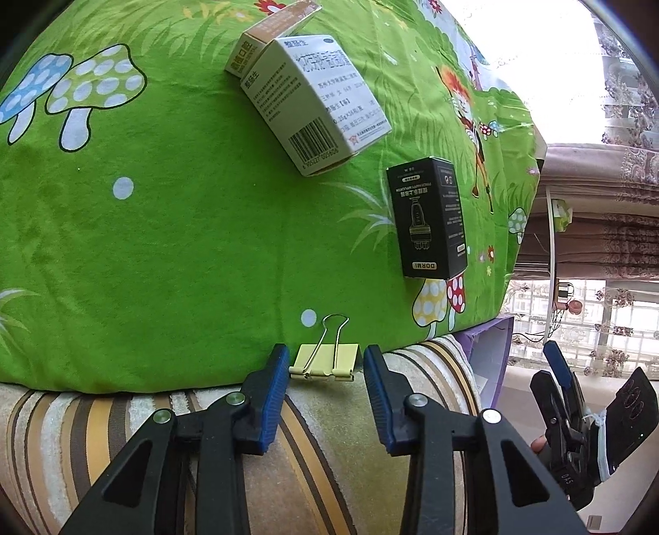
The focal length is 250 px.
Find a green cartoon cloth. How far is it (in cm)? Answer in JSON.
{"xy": [168, 246], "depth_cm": 9.0}
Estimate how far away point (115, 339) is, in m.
0.08
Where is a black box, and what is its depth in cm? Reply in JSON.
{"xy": [424, 186], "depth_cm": 14.9}
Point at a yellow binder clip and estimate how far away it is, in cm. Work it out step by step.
Location: (319, 361)
Opposite edges: (300, 345), (358, 347)
Span in the image = √((358 − 300)² + (347 − 345)²) = 58 px
Actual span ≈ 3.1 cm
Depth = focal length × actual span ÷ span in the image = 250 × 3.1 ÷ 58 = 13.4 cm
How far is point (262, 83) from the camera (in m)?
0.09
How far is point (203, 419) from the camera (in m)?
0.07
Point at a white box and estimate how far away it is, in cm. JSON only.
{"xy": [309, 93], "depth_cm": 8.4}
